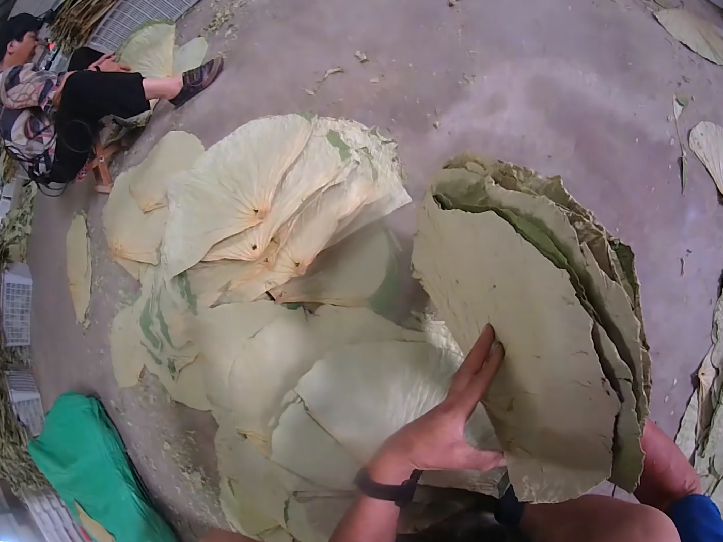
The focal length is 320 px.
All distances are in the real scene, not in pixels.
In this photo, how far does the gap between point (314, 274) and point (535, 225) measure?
0.508 metres

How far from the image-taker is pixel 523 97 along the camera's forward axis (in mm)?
520

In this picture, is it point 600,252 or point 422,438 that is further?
point 422,438

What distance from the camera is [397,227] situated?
1.891 feet

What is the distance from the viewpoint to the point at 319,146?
57.7 centimetres

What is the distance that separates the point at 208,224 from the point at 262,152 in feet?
0.620

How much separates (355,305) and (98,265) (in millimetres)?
1259

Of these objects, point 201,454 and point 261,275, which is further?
point 201,454

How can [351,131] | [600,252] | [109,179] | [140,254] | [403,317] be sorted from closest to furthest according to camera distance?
[600,252], [403,317], [351,131], [140,254], [109,179]

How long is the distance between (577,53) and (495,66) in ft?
0.704

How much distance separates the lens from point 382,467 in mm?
275

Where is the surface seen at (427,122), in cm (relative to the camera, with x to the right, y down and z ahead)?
(13.3, -30.0, 58.5)

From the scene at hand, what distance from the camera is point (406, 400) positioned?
50.5 cm

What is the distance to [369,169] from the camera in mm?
558

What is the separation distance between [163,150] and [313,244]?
0.746m

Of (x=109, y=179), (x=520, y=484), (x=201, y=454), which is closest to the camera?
(x=520, y=484)

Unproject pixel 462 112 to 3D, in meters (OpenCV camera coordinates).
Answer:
(0.202, -0.318, 0.561)

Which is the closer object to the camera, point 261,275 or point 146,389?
point 261,275

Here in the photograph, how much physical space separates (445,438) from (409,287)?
31.8 cm

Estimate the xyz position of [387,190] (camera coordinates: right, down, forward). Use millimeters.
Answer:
(48, -148, 572)

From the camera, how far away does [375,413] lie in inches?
19.79

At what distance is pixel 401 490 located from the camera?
0.944 feet

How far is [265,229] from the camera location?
559 mm
